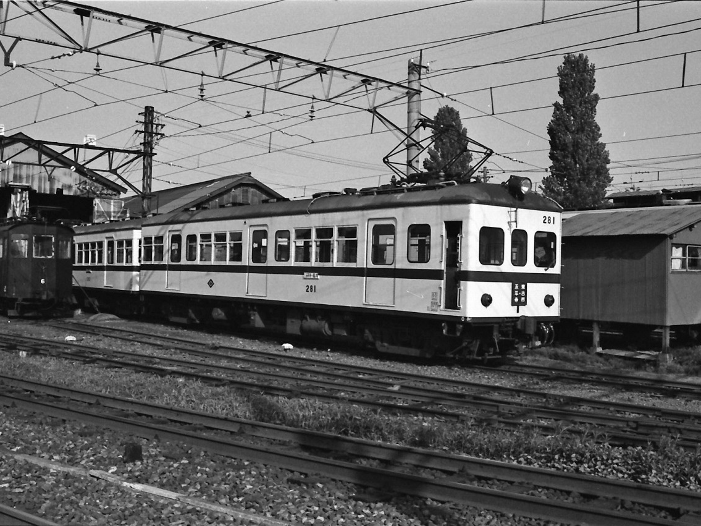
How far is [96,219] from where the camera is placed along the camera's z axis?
31.2 m

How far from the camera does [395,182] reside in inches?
598

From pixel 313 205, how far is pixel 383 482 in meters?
10.3

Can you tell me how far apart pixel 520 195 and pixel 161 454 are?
347 inches

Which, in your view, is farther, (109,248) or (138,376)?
(109,248)

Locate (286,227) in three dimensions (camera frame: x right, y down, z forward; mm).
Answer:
(-1473, -807, 16656)

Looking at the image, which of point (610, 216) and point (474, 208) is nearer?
point (474, 208)

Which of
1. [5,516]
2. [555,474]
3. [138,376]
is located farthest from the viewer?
[138,376]

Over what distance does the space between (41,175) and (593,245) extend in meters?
33.6

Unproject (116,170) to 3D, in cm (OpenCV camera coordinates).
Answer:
(-956, -378, 2960)

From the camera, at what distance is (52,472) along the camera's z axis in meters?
6.51

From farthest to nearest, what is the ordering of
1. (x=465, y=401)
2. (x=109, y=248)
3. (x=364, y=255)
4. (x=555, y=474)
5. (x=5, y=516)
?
(x=109, y=248) > (x=364, y=255) > (x=465, y=401) > (x=555, y=474) > (x=5, y=516)

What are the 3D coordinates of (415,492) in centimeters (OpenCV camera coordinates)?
(54, 188, 598)

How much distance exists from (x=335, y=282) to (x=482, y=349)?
10.8 feet

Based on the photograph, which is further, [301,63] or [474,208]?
[301,63]

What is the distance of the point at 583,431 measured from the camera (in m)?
8.05

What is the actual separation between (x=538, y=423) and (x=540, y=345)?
6.37 m

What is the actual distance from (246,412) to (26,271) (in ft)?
53.4

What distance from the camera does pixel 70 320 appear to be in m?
23.4

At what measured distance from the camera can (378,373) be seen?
41.6 feet

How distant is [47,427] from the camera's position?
328 inches

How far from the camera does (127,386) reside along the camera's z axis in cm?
1093

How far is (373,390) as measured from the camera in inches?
425
